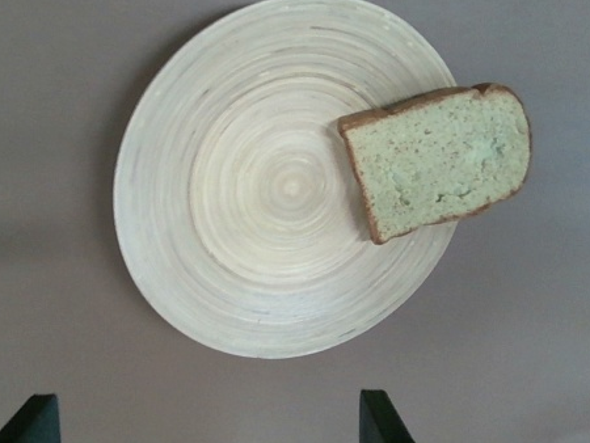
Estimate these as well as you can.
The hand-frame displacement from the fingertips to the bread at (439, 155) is 169 mm to the right, 85 mm up and 257 mm forward.
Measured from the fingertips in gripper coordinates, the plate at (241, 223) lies 8 mm to the right, 28 mm up and 269 mm forward.
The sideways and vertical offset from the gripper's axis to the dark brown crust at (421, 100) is 150 mm to the right and 128 mm up.
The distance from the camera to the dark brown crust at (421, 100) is 401 mm.
